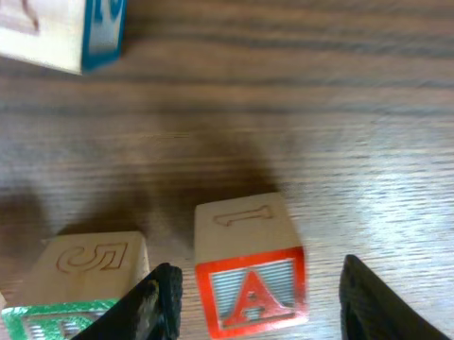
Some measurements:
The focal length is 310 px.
From the camera's view, which side of the block @ (251,275) should I push, right or left, to slide it away from the cube @ (91,265)? Answer: left
With x counting up from the image's left edge, would assigning the block @ (251,275)'s x to the cube @ (91,265) by mistake give an x that is too large or too small? Answer: too large
